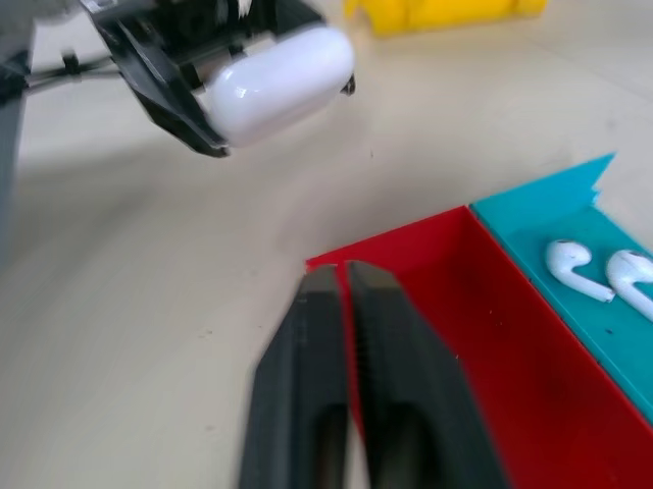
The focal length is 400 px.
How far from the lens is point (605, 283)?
0.189 metres

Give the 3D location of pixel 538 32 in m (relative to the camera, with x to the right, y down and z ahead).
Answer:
(0.185, -0.182, 0.343)

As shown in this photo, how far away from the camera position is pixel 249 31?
204 mm

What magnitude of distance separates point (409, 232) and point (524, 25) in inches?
11.48

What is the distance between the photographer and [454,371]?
6.4 centimetres

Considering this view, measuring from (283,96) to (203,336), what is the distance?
0.414ft

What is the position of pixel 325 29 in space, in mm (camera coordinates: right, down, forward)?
(1, -72, 135)

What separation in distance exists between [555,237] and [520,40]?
21.9 cm

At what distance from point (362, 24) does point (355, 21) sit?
11 mm

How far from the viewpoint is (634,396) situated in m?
0.142

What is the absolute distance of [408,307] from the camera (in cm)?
7.4

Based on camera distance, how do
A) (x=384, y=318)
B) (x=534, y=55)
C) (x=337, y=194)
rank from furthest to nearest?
1. (x=534, y=55)
2. (x=337, y=194)
3. (x=384, y=318)

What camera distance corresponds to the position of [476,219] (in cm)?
17.5

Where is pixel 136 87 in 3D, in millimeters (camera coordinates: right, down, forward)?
(-70, -59, 151)

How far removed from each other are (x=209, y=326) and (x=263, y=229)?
0.062 meters

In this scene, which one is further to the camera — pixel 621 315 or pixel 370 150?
pixel 370 150

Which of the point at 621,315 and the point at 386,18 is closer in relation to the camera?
the point at 621,315

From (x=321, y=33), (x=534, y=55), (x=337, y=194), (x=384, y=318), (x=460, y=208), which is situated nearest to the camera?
(x=384, y=318)

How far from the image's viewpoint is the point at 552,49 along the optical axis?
1.061 ft

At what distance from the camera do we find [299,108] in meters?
0.136

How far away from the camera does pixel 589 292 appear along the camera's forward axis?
0.603 feet

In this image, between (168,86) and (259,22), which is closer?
(168,86)

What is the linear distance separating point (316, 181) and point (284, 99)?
12.2cm
